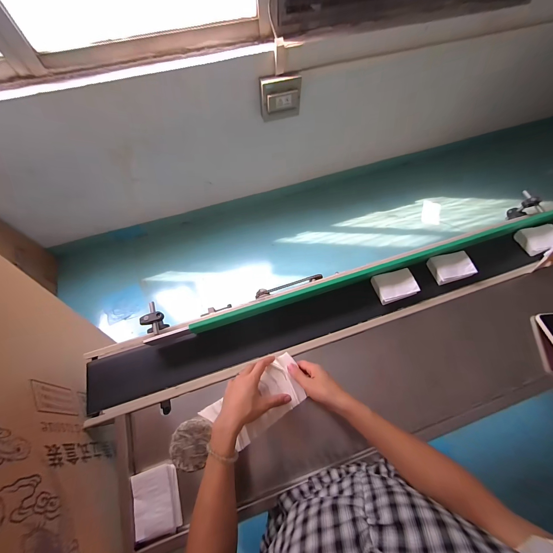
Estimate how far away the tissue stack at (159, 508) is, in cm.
47.4
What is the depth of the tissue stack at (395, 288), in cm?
66.6
